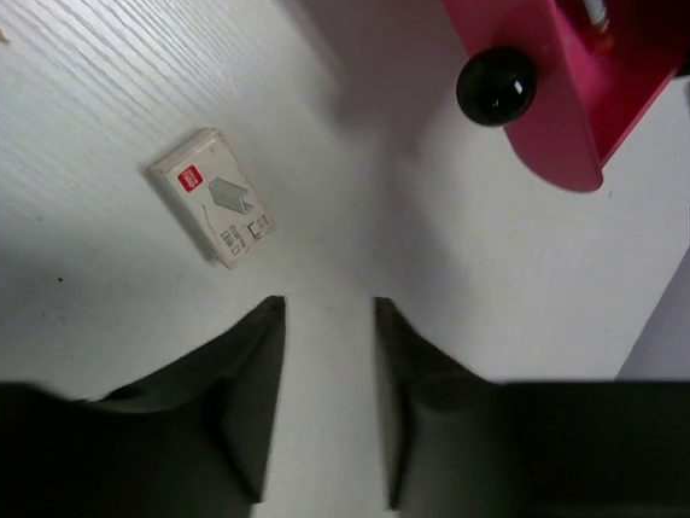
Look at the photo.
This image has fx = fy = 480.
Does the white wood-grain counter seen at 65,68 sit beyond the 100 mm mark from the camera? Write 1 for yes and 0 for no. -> 1
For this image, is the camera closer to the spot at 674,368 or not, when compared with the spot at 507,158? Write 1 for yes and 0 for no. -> 0
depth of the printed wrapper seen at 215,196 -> 198 mm
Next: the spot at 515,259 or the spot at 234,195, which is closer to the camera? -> the spot at 234,195
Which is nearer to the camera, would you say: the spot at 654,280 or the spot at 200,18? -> the spot at 200,18
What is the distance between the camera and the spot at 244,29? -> 199 mm
